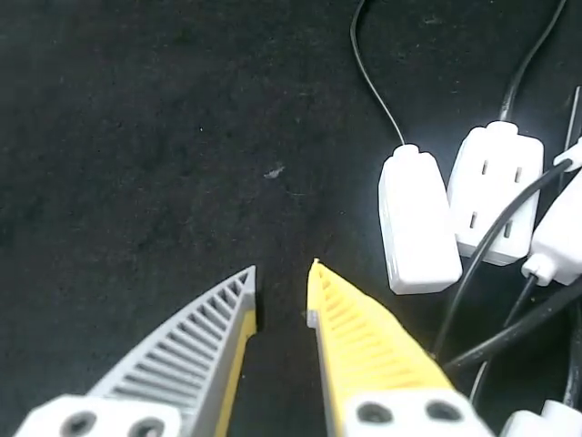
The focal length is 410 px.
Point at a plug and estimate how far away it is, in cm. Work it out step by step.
Position in the image: (423, 261)
Opposite edges: (405, 145), (428, 292)
Size in pixels = √((428 − 405)² + (292 − 145)²) = 149 px
Real size ≈ 5.3 cm
Distance = focal length × real size ÷ size in pixels = 410 × 5.3 ÷ 149 = 14.6 cm
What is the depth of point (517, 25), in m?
0.187
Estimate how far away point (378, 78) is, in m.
0.185
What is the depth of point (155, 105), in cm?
19.2
